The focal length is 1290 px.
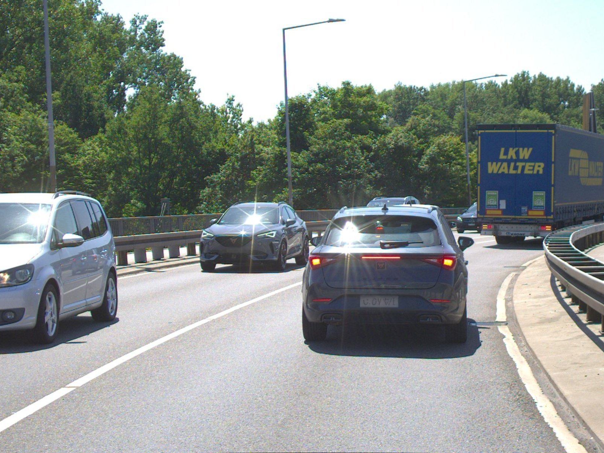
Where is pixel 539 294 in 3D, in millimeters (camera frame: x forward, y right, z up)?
(19894, 3655, -1040)

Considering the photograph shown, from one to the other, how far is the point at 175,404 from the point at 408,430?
6.48 feet

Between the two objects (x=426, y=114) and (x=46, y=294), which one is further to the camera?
(x=426, y=114)

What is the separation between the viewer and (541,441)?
321 inches

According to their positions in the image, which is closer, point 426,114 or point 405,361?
point 405,361

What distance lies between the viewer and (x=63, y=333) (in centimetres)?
1396

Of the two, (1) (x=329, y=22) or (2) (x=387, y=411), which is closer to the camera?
(2) (x=387, y=411)

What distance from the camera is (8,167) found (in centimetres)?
7750

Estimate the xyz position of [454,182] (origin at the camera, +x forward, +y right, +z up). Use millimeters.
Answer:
(75275, 8883, 2550)

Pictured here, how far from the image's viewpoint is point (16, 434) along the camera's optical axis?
8.51 m

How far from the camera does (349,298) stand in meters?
12.5

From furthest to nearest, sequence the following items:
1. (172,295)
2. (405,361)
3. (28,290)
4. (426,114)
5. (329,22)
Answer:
(426,114) > (329,22) > (172,295) > (28,290) > (405,361)

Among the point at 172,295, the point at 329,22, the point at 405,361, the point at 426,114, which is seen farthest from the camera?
the point at 426,114

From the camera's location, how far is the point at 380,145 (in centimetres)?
7769

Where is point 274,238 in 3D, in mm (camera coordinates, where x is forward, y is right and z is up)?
(28028, -604, -262)

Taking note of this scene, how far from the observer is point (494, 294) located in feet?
68.6

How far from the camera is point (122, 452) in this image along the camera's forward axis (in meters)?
7.91

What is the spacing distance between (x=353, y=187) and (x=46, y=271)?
60.1 meters

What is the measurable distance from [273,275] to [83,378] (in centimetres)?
1521

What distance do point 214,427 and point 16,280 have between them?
5476 millimetres

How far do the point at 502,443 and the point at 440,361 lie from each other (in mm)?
4035

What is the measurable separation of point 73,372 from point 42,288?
2334 millimetres

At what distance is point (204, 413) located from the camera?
9302 millimetres
